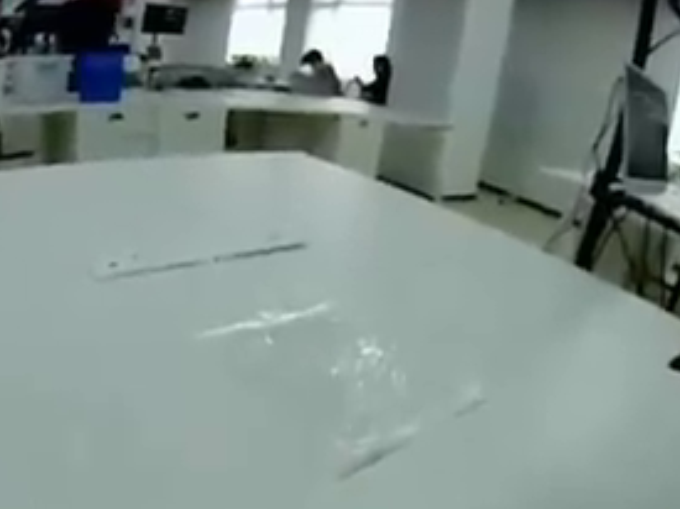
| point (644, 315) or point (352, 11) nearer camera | point (644, 315) |
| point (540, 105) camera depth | 493cm |
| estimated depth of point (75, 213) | 74cm |
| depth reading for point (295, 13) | 650cm |
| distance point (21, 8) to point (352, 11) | 401cm |
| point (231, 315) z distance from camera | 52cm |
